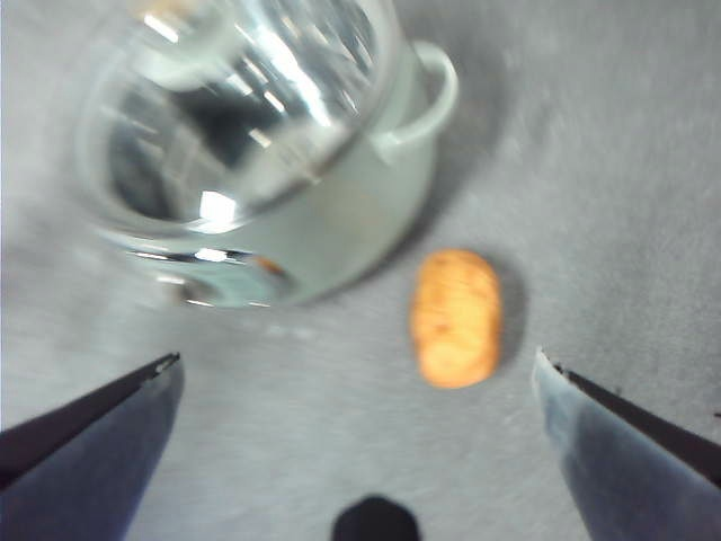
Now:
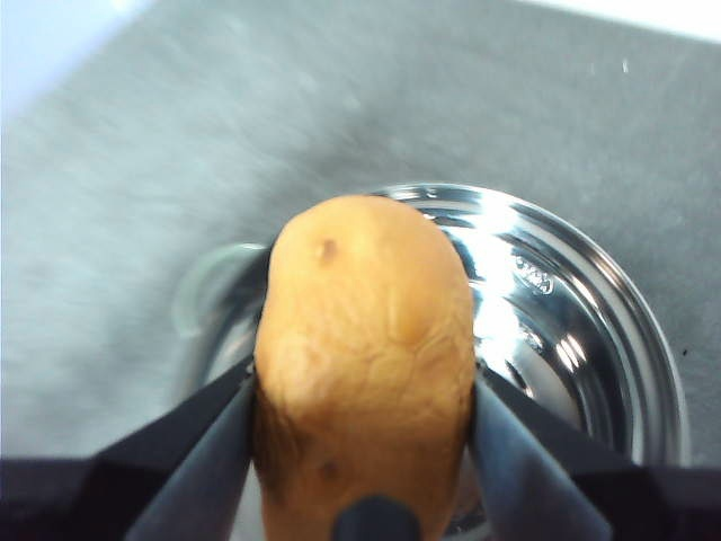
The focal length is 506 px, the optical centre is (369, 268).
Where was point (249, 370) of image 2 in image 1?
on the gripper
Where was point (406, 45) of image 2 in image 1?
out of view
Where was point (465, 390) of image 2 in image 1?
on the gripper
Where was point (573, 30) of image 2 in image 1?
out of view
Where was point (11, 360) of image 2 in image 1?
out of view
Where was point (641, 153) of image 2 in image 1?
out of view
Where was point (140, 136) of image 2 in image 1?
[14, 81]
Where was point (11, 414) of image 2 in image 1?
out of view
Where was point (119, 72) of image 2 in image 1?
out of view
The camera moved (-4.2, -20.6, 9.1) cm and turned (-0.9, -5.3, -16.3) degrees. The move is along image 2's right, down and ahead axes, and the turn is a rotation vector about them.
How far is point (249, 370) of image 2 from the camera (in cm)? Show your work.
In image 1: it moves with the camera, so can't triangulate
Estimated depth ≈ 11.7 cm
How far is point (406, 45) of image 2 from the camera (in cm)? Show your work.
In image 1: out of view, so can't triangulate
Estimated depth ≈ 55.6 cm
